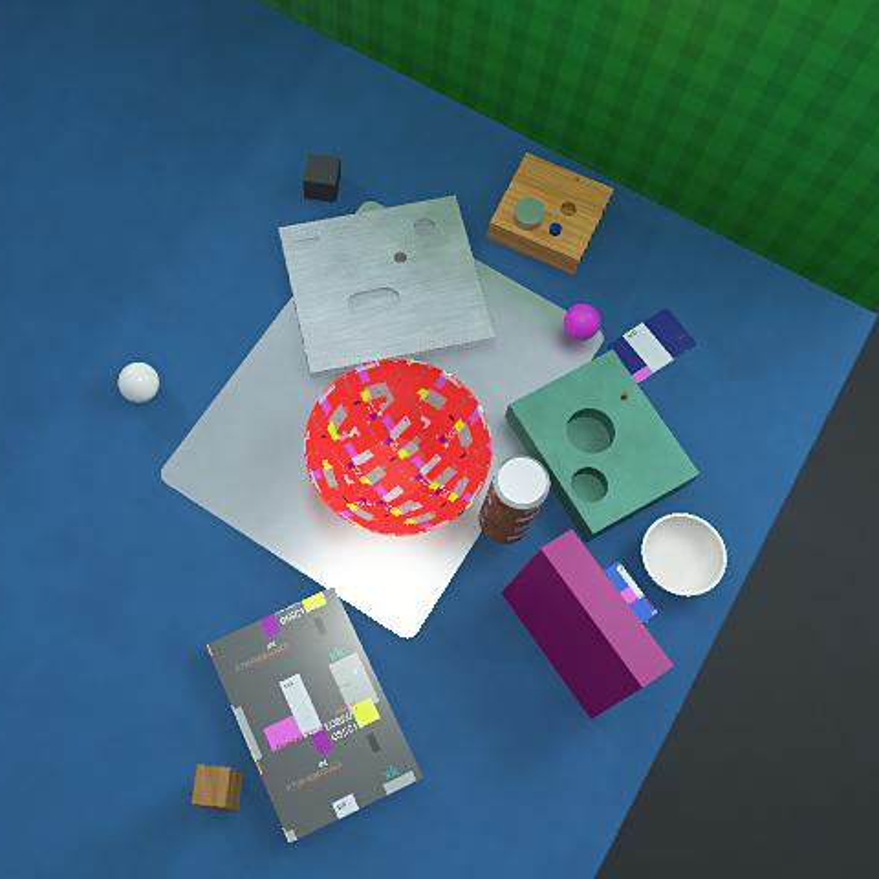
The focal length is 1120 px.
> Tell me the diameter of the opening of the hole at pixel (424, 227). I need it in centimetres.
2.4 cm
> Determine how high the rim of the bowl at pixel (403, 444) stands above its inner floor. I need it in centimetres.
7.0 cm
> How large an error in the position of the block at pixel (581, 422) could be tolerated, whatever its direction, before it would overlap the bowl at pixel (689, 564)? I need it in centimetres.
1.8 cm
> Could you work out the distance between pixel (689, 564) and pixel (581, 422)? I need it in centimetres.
18.4 cm
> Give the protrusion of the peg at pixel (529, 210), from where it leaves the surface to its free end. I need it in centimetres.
1.4 cm
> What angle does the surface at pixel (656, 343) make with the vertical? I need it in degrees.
90 deg
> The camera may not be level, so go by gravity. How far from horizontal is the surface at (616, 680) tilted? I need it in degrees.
79 deg
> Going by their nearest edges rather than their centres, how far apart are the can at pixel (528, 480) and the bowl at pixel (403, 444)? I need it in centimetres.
0.5 cm
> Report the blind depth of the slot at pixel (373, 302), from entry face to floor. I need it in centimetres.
0.6 cm
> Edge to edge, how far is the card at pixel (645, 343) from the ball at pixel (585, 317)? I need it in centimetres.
2.1 cm
